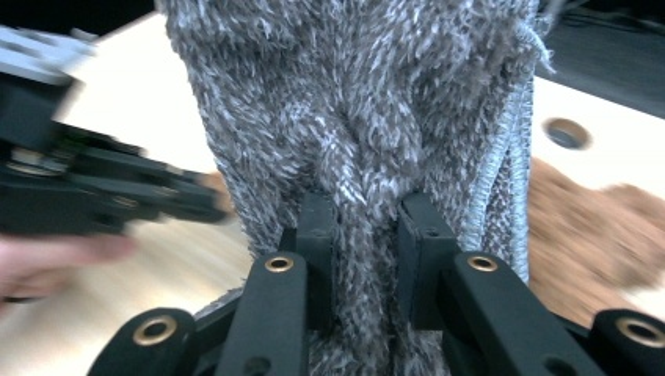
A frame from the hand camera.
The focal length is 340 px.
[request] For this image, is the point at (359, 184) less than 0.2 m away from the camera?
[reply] yes
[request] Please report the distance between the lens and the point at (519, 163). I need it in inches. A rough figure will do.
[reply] 5 in
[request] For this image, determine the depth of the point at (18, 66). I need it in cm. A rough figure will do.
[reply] 15 cm
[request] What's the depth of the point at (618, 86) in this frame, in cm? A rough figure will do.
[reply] 143 cm
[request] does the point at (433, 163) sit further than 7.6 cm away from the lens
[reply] yes
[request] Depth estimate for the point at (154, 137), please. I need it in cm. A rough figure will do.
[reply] 34 cm
